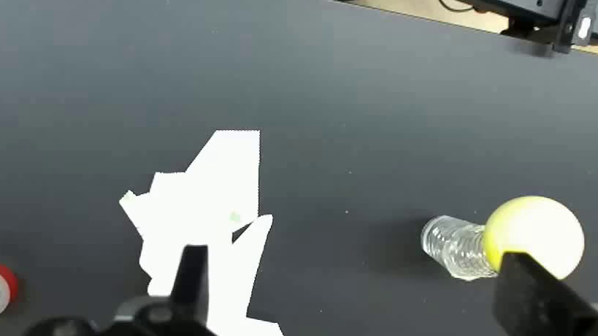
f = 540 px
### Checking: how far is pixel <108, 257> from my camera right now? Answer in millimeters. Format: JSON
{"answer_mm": 543}

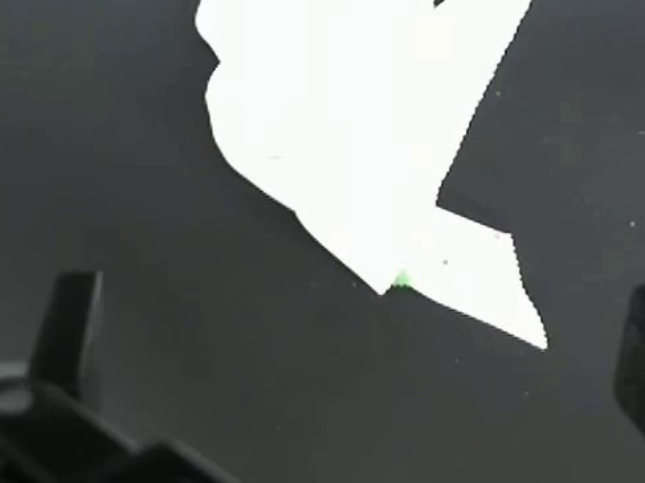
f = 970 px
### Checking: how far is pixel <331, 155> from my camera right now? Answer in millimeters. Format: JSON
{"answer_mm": 423}

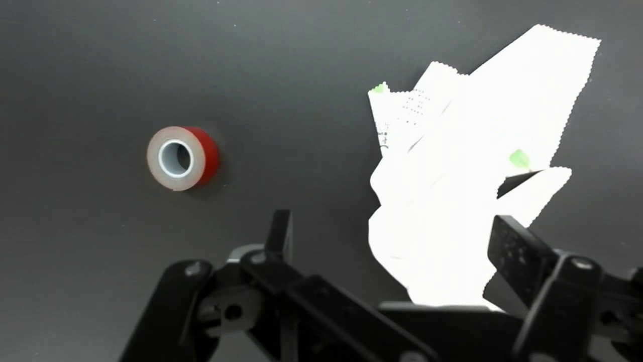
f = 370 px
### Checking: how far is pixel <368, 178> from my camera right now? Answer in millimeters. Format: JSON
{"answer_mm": 298}

